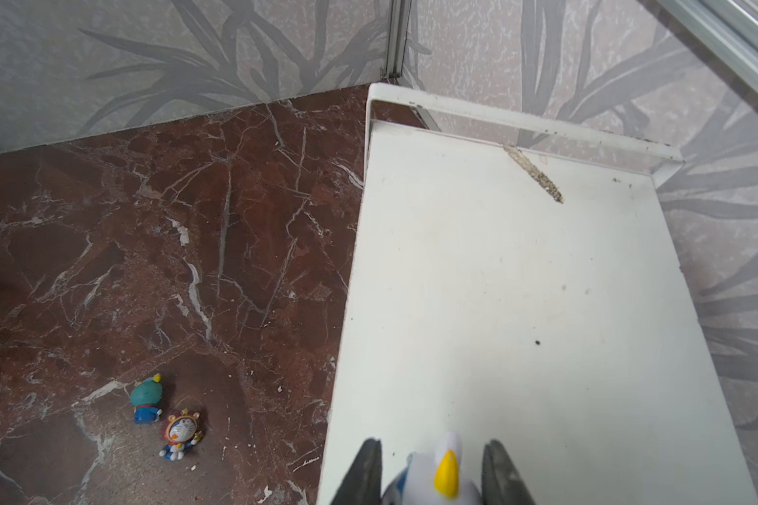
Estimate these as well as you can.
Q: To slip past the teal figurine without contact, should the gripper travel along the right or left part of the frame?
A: right
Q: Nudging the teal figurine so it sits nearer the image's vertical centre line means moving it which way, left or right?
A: right
